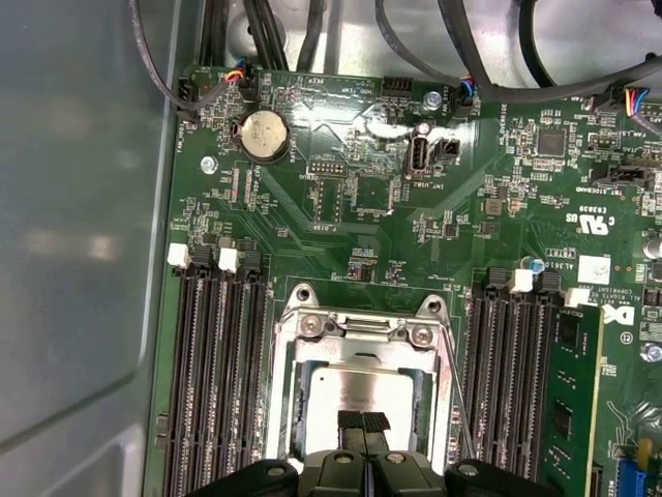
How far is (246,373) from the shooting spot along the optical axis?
0.174m

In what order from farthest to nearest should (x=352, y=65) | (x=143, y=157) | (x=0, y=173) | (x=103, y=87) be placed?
(x=352, y=65) > (x=143, y=157) > (x=103, y=87) > (x=0, y=173)

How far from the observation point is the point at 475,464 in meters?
0.099

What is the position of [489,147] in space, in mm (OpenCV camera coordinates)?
(68, -46, 175)

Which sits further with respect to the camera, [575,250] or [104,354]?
[575,250]

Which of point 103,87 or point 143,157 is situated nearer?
point 103,87

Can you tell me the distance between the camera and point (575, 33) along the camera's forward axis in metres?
0.187

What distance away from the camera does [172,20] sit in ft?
0.560

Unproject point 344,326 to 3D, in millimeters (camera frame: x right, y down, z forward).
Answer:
(6, 30, 170)

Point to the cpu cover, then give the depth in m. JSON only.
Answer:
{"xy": [363, 347], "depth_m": 0.168}

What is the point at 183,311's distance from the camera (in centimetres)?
17.5

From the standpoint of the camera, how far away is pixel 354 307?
17.6 cm

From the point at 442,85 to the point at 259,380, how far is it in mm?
149

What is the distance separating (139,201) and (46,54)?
0.062 metres

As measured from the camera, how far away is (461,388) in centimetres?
17.2

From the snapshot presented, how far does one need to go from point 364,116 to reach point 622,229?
0.393ft

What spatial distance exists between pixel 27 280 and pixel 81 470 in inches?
2.88

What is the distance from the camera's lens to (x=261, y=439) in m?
0.175
